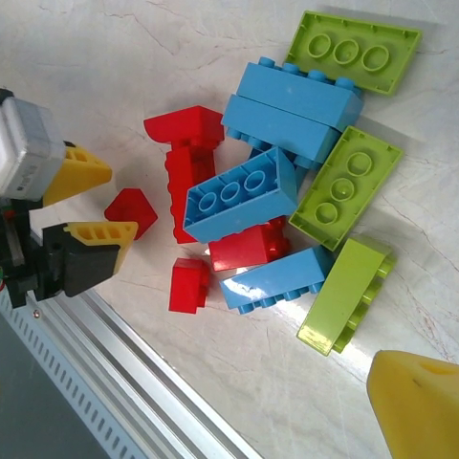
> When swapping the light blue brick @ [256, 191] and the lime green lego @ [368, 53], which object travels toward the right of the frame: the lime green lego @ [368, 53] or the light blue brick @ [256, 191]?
the light blue brick
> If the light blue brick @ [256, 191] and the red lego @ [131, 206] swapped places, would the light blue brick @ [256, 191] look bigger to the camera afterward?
no
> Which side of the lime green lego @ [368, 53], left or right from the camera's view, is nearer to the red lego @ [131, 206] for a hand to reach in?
left
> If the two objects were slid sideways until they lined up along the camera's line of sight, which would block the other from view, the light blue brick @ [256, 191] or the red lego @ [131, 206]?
the light blue brick
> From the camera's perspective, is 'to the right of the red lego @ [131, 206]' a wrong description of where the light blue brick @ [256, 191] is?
no
